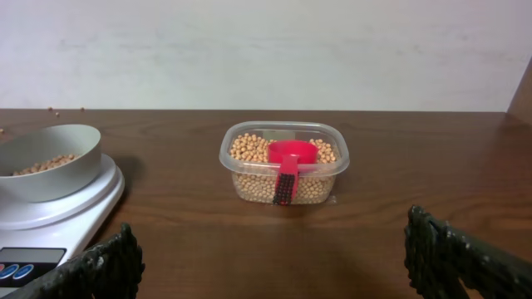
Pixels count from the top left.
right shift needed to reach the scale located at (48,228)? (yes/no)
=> no
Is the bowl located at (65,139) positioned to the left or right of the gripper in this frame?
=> left
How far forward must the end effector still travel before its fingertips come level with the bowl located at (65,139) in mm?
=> 263
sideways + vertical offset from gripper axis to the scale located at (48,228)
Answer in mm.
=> 232 to the left, 127 down
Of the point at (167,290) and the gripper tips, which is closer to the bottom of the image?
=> the point at (167,290)
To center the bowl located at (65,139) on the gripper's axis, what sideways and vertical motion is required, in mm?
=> 272 to the left, 70 down
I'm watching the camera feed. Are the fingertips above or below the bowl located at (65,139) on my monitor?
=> below
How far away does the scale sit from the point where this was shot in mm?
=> 288
